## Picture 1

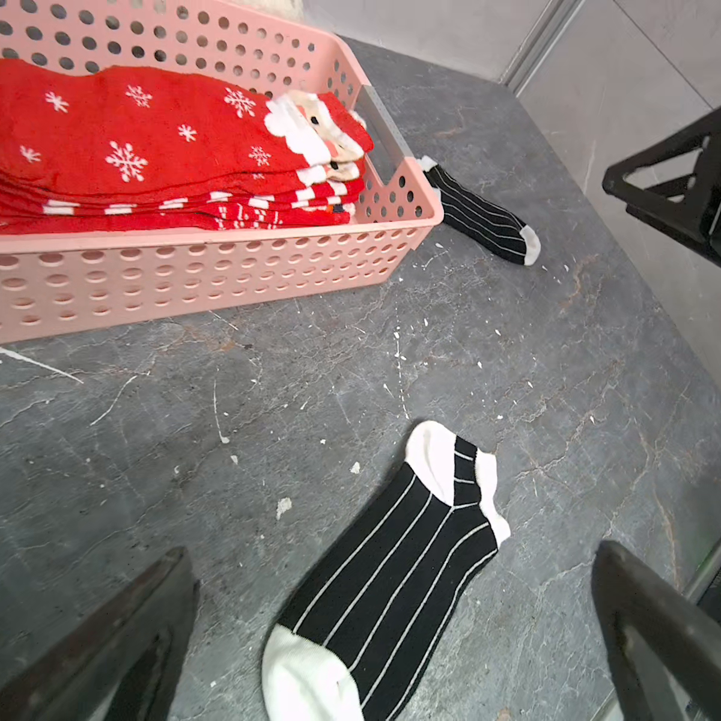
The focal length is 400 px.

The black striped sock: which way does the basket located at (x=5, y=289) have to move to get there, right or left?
Right
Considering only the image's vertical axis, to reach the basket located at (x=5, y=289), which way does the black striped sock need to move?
Up
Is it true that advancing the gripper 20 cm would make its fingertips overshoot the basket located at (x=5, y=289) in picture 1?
Yep
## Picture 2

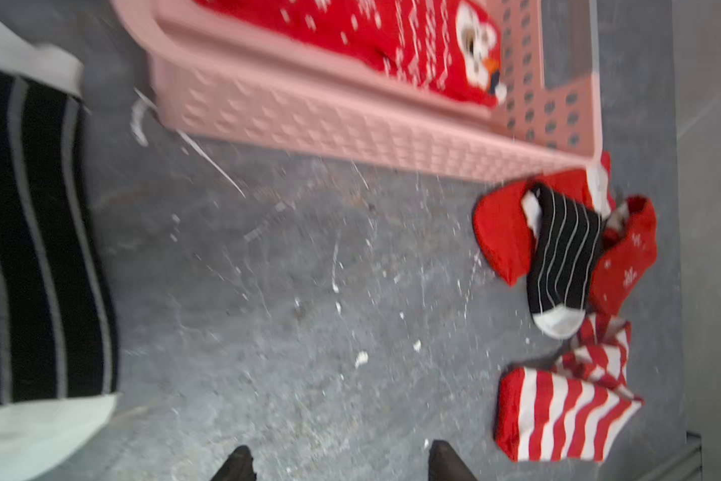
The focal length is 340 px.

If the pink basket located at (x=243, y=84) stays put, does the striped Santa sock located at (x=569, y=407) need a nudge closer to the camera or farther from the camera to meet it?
Closer
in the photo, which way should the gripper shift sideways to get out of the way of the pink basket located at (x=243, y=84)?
Right
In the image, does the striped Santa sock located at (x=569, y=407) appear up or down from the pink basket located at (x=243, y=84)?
Down
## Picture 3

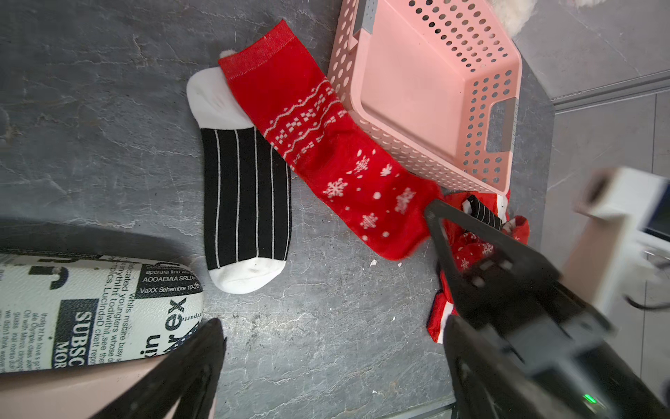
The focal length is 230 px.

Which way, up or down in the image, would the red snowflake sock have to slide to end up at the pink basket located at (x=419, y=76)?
Up
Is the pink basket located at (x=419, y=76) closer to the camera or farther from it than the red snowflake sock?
Farther
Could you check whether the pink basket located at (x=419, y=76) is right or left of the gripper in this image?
Right
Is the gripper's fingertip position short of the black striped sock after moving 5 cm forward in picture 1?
Yep
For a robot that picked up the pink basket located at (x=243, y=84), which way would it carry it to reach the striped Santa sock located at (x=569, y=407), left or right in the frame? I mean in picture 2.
Right
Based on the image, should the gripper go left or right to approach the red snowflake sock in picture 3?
Right
